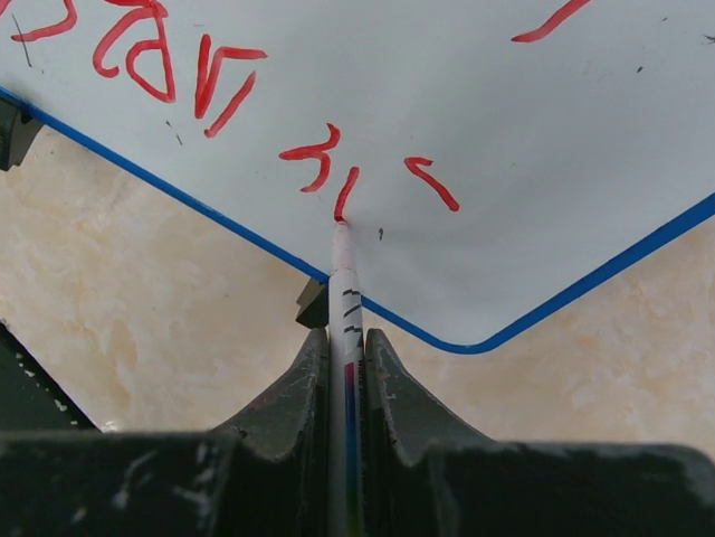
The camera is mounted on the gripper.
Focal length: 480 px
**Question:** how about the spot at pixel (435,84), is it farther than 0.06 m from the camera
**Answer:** yes

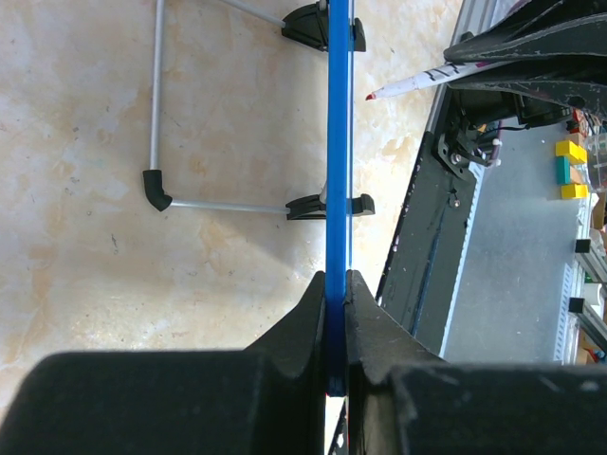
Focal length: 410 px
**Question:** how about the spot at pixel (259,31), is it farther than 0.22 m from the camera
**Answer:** yes

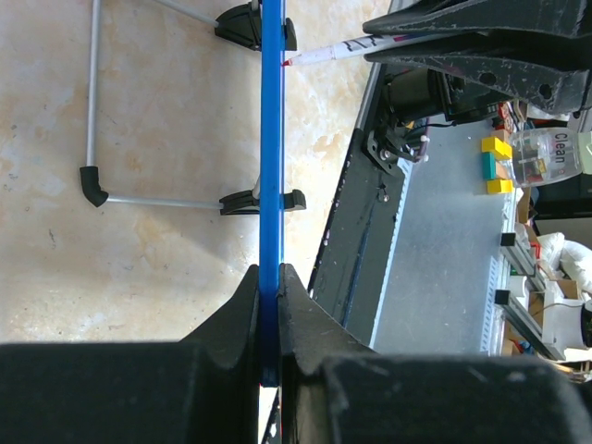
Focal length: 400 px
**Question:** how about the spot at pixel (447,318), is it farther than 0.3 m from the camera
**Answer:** yes

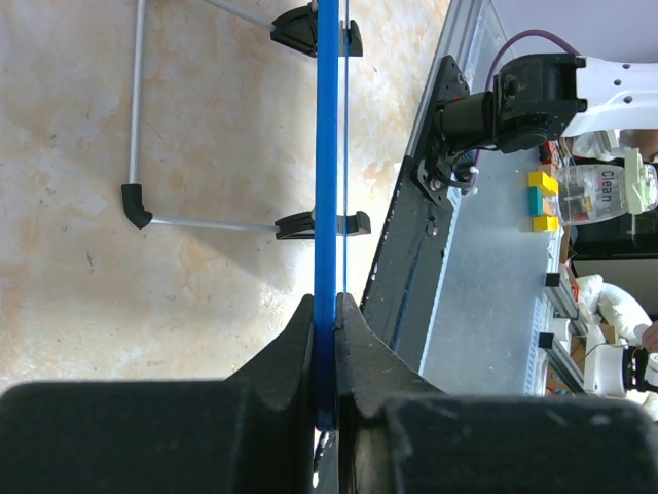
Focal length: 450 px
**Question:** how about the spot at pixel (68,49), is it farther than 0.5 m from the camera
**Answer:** no

